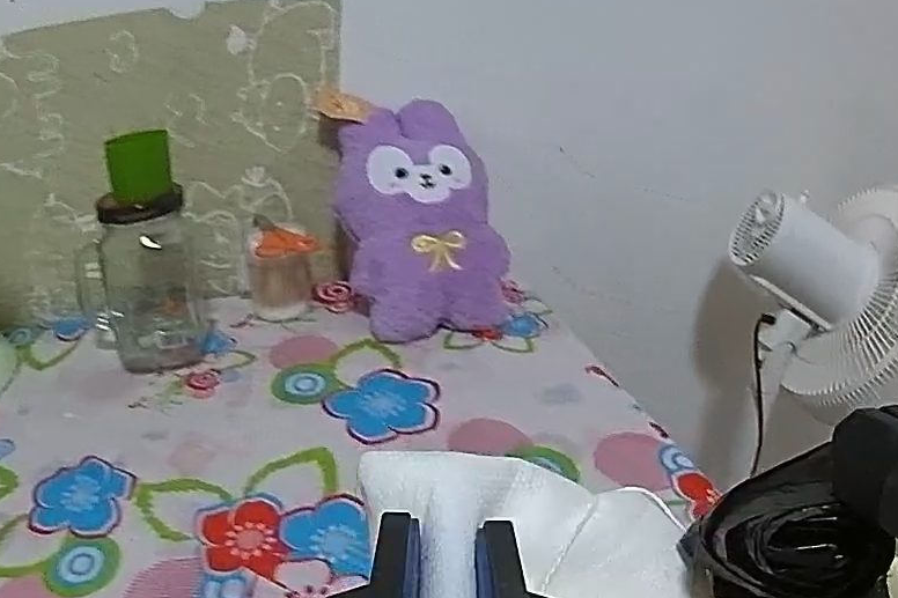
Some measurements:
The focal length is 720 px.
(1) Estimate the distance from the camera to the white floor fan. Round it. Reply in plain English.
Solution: The distance from the camera to the white floor fan is 67 cm.
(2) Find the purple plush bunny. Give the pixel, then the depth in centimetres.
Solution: (x=424, y=228), 58 cm
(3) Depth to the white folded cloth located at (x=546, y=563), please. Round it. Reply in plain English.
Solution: In camera coordinates, the white folded cloth located at (x=546, y=563) has a depth of 13 cm.
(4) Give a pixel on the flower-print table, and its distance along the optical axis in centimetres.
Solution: (x=26, y=563), 35 cm
